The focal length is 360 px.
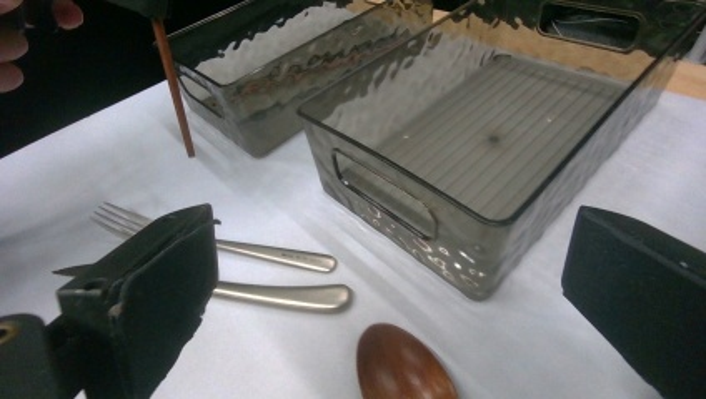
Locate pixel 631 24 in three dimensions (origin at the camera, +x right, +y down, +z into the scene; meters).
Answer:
(0.225, -0.141, 0.289)

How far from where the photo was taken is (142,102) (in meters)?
0.432

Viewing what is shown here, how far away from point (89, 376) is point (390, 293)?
0.588 ft

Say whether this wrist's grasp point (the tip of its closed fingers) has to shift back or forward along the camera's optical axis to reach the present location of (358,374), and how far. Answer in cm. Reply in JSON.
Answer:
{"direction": "forward", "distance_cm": 6.6}

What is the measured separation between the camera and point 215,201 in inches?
11.77

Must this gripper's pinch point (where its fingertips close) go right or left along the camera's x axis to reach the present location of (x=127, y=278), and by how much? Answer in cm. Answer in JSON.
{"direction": "left", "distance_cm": 4.5}

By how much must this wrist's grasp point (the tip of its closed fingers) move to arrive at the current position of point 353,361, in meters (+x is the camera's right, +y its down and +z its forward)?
(-0.008, 0.083, 0.085)

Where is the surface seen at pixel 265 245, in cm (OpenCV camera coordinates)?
(-6.2, 3.4, 26.1)

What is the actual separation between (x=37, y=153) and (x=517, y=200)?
47.9 centimetres

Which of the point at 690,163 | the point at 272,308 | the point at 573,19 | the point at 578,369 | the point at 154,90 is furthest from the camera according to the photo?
the point at 154,90

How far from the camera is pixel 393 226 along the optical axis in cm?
22.9

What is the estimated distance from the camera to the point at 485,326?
0.654 feet

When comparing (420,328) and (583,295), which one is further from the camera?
(420,328)

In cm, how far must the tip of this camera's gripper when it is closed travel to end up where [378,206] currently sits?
11.4

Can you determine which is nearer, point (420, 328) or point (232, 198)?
point (420, 328)

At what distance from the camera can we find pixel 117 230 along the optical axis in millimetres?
292

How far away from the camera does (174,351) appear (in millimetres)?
69

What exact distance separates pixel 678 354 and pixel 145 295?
0.093 meters

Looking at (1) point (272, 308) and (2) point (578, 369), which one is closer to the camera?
(2) point (578, 369)

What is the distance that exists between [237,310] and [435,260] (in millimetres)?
127

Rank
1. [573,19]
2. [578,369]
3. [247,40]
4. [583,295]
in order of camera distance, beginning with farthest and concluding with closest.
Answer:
1. [247,40]
2. [573,19]
3. [578,369]
4. [583,295]

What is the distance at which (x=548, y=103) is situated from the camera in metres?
0.317

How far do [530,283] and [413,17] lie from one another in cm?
28.9

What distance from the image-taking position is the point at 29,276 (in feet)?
0.900

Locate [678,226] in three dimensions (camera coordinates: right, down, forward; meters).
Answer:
(0.202, 0.018, 0.222)

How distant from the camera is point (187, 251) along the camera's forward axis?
7.2 cm

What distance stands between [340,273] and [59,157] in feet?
1.140
